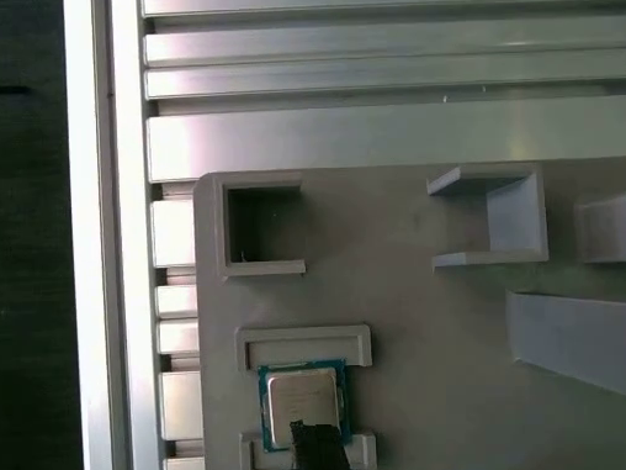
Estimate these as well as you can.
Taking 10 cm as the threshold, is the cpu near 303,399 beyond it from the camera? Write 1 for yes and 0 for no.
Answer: 1
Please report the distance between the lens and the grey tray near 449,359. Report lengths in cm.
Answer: 22.3 cm, roughly.
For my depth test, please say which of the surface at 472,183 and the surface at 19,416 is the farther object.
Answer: The surface at 19,416 is farther.
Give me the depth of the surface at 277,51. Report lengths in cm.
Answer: Roughly 23.4 cm.
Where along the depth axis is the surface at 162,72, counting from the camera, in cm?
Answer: 22.9 cm, roughly.
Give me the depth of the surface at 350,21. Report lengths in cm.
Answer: It's roughly 23.9 cm from the lens.
